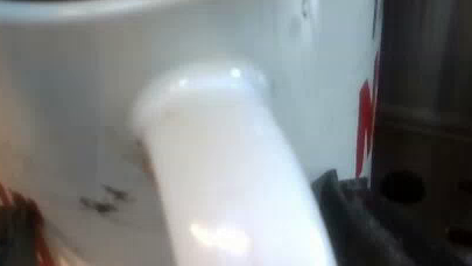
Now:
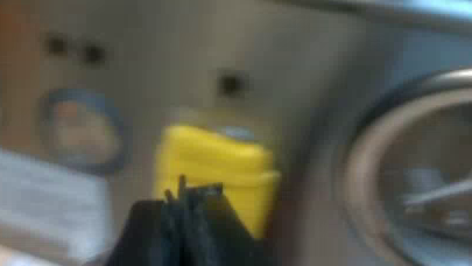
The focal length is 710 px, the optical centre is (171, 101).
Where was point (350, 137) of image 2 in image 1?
out of view
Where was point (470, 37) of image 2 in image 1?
out of view
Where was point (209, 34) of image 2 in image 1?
out of view
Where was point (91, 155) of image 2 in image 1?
out of view
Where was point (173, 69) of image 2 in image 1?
out of view
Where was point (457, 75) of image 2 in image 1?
out of view
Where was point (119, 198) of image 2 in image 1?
out of view
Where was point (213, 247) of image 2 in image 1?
on the gripper
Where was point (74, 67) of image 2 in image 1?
out of view
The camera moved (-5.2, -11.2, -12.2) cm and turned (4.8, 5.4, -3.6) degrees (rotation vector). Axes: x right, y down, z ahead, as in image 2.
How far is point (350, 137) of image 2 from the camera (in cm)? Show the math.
Same point in image 1: out of view, so can't triangulate
Depth by eye ≈ 11.6 cm
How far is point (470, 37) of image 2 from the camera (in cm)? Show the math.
Same point in image 1: out of view, so can't triangulate
Depth by eye ≈ 10.0 cm
